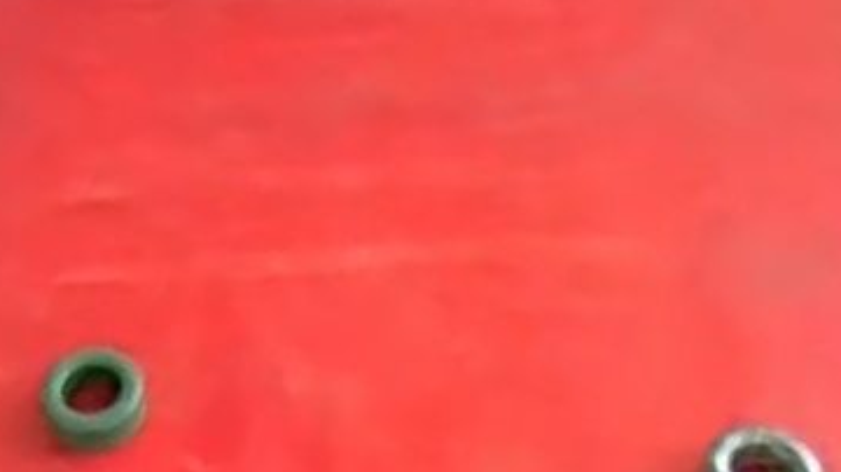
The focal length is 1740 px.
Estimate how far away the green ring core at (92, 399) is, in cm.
53.1
